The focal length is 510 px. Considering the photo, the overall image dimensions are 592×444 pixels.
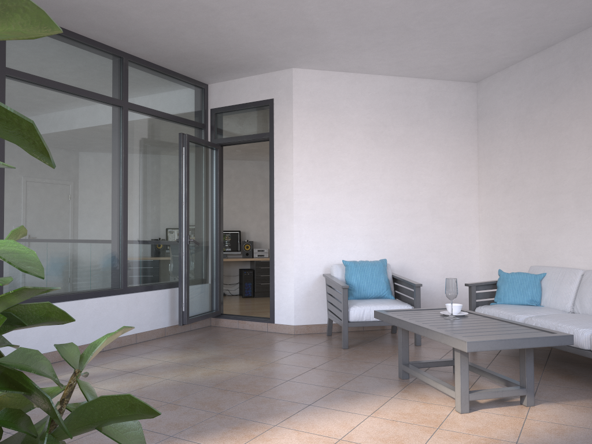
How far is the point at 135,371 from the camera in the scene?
4.04 metres

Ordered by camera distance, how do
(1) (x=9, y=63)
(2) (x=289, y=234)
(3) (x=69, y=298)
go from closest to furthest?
(1) (x=9, y=63) → (3) (x=69, y=298) → (2) (x=289, y=234)

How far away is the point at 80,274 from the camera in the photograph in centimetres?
464

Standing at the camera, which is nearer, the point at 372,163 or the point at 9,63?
the point at 9,63

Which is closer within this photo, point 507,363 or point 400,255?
point 507,363

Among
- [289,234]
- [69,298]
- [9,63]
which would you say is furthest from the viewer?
[289,234]

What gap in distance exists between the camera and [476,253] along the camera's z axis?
6120 mm

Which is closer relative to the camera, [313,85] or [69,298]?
[69,298]

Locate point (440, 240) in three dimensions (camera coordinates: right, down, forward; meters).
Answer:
(1.69, 0.21, 6.00)

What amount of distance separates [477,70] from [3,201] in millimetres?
4899

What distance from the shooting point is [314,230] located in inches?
221

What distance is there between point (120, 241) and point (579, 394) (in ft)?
13.4

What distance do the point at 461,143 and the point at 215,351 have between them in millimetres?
3720

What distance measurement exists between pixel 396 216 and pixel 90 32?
3.65 meters

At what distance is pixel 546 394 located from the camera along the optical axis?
3398mm

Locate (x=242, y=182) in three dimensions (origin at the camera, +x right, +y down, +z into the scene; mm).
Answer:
(-1076, -796, 10312)

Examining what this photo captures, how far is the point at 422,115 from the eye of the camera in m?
5.99

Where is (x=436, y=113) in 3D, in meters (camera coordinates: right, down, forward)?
(1.65, -1.28, 6.04)

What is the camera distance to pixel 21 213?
417cm

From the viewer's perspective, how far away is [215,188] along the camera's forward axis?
6.04 metres

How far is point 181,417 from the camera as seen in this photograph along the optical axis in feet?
9.87

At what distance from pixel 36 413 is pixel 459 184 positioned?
4.89 metres

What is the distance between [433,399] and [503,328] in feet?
2.08
